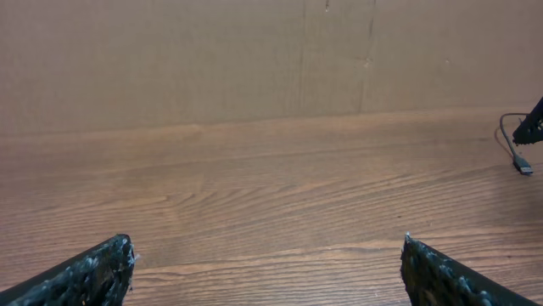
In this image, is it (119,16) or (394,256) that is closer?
(394,256)

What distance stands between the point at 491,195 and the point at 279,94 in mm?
415

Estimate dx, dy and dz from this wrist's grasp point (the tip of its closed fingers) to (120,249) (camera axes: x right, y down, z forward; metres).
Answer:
(-0.047, -0.003, -0.009)

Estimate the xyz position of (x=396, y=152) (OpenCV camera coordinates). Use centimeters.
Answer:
(22.2, -0.2, 49.1)

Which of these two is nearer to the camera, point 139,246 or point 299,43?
point 139,246

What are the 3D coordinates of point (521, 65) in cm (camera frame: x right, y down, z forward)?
(59.6, -21.0, 65.4)

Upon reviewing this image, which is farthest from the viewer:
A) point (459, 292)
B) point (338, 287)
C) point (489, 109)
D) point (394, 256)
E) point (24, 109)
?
point (489, 109)

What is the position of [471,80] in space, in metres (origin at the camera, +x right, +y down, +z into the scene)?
(0.477, -0.175, 0.654)

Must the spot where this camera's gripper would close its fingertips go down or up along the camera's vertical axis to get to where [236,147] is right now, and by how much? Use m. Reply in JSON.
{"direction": "up", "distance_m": 0.045}

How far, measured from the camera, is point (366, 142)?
52.5 centimetres

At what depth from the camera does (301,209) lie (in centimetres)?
36.3

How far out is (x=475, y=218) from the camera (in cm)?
34.4

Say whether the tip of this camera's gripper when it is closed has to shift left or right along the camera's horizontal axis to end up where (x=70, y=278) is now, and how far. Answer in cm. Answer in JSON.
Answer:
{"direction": "left", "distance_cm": 4.8}

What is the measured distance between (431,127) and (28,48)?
0.80 meters

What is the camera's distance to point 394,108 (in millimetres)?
662

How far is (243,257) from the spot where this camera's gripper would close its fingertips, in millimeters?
218

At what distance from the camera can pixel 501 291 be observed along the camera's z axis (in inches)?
2.39

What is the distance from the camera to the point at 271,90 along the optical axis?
0.60m

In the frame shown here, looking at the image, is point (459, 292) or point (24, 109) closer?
point (459, 292)

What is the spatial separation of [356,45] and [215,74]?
11.94 inches

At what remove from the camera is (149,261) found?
29.4 centimetres

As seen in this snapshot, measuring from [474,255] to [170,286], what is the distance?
32.0 cm

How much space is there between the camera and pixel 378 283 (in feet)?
0.88

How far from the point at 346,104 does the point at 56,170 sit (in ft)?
1.91

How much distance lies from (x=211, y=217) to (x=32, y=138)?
477 millimetres

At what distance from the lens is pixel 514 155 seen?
463mm

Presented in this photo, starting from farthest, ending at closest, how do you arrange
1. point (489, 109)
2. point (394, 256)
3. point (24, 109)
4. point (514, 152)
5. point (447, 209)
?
point (489, 109), point (24, 109), point (514, 152), point (447, 209), point (394, 256)
